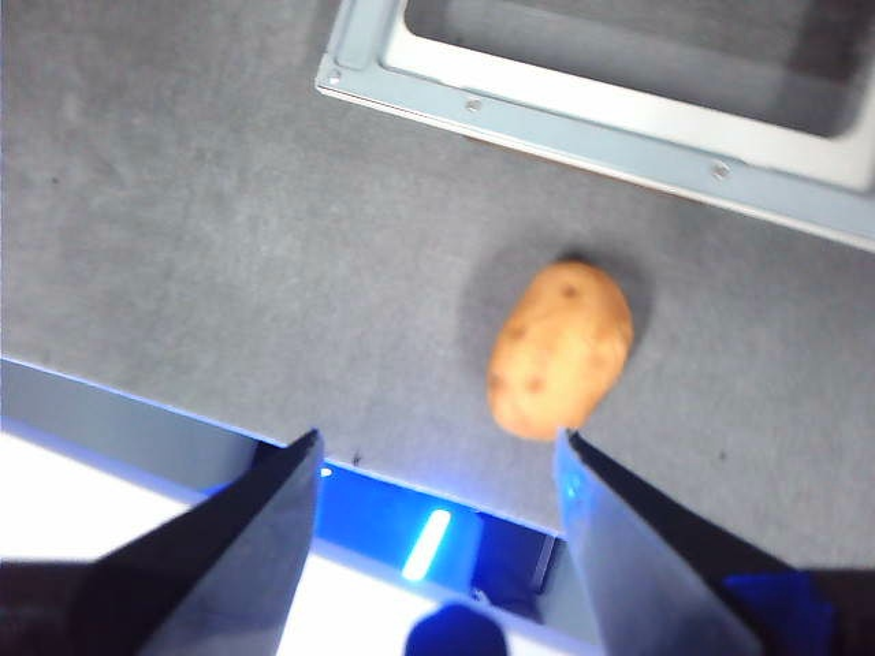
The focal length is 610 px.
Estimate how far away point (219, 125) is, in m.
0.38
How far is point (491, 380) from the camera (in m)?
0.31
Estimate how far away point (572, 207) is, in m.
0.35
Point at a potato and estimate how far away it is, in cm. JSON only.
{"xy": [563, 342], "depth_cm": 29.3}
